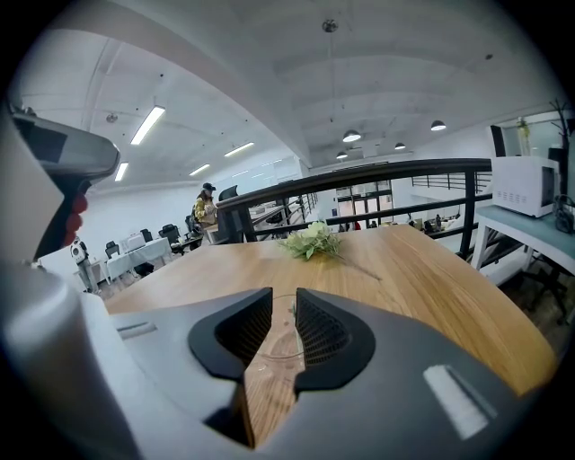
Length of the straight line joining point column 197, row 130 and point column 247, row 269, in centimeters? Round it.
It comes to 507 centimeters.
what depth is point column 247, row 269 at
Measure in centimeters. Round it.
It's 44 centimeters away.
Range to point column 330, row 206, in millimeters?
6645 millimeters or so.
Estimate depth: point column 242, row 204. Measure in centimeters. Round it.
Point column 242, row 204 sits about 80 centimeters away.
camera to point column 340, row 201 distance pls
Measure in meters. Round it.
Looks like 6.96 meters.
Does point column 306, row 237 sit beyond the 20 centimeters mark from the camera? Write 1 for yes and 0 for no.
1
